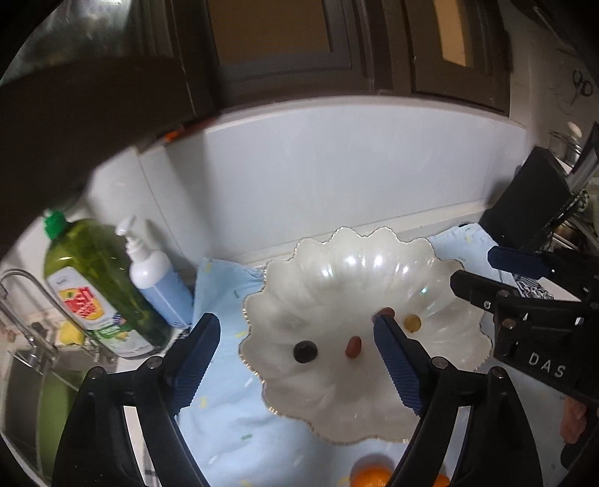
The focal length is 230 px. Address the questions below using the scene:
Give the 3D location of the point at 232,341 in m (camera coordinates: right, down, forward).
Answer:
(-0.089, 0.119, 0.293)

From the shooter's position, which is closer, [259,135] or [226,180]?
[259,135]

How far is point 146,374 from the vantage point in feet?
0.20

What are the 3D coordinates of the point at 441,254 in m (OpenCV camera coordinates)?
(0.254, 0.000, 0.348)

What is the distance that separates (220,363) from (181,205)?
21.4 centimetres

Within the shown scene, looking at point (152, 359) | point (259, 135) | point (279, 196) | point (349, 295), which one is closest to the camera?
point (152, 359)

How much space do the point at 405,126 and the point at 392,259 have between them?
0.20 m

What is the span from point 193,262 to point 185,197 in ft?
0.36

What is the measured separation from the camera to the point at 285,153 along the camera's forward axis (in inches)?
10.21

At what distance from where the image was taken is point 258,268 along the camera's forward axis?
13.59 inches

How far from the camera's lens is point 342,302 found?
1.029ft

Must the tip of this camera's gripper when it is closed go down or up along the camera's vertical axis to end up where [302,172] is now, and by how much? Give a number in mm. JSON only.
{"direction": "up", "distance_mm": 139}

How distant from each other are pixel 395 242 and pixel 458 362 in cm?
19.2

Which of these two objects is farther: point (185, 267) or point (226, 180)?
point (185, 267)

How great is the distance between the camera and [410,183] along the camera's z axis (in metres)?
0.32

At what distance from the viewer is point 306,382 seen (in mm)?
228

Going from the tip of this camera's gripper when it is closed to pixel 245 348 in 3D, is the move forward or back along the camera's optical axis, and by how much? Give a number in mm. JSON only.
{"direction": "forward", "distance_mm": 85}

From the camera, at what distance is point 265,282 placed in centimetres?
28.8

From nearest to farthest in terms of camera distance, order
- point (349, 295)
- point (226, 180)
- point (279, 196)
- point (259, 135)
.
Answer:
1. point (259, 135)
2. point (226, 180)
3. point (279, 196)
4. point (349, 295)

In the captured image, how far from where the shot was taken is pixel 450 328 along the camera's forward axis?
228mm

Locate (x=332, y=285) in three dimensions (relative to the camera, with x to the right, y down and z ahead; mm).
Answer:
(51, 45, 328)

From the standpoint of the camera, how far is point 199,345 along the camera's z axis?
3.42 inches

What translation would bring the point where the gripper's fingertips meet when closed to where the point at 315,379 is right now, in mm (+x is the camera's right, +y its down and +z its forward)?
(22, 106, 102)

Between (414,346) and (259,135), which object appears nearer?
(414,346)

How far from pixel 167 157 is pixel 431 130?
366mm

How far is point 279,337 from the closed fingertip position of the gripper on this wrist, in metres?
0.15

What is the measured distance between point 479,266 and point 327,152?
12.68 inches
